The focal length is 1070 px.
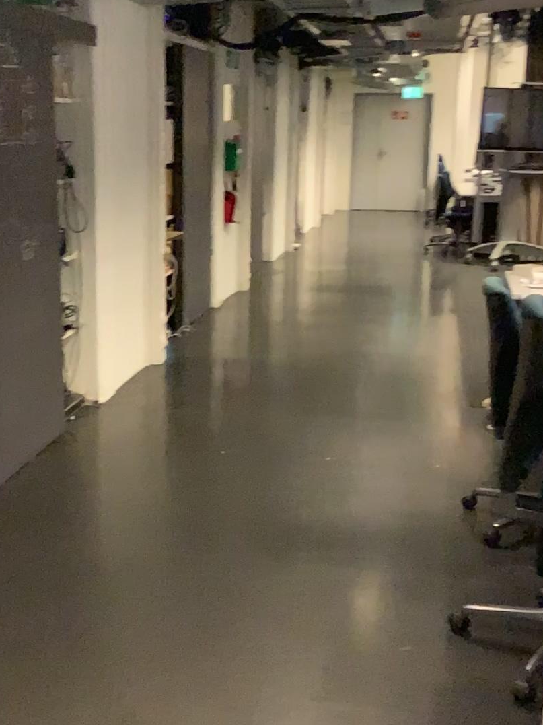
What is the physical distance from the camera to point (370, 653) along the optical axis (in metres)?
3.17

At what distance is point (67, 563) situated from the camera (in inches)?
148

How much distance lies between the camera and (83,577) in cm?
364

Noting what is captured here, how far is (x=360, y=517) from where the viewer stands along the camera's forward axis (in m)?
4.26

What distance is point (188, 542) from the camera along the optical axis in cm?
397

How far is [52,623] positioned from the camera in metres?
3.30

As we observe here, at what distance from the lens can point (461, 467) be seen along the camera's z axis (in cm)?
489

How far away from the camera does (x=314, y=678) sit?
301 centimetres
